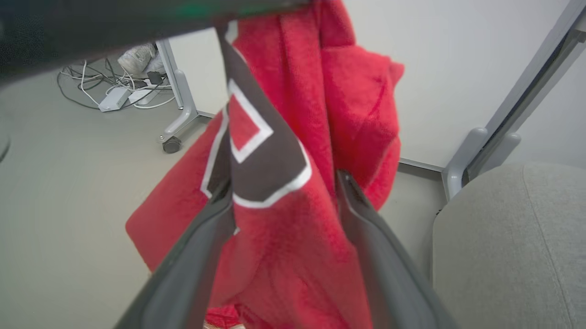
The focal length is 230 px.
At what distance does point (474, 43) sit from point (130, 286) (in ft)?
3.06

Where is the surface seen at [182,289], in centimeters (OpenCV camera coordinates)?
(-2.8, 3.2, 5.6)

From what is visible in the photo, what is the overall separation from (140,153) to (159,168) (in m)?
0.13

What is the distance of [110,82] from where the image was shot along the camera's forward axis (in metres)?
1.20

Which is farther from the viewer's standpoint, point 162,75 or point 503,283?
point 162,75

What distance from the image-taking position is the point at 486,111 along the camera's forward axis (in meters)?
0.53

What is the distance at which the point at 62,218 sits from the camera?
62.4cm

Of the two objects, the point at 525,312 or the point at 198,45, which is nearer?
the point at 525,312

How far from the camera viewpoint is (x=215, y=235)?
0.236ft

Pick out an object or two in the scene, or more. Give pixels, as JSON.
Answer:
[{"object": "hanging jersey", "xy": [293, 237]}]

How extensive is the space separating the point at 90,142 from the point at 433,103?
1.20 m

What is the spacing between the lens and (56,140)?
2.835 ft

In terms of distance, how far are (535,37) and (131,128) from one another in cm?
127.2

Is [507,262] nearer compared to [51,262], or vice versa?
[507,262]

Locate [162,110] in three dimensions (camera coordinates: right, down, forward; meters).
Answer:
(-0.601, -0.243, 1.032)

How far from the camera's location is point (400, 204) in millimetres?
684

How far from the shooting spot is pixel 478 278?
11.52 inches

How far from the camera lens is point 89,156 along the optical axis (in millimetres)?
803
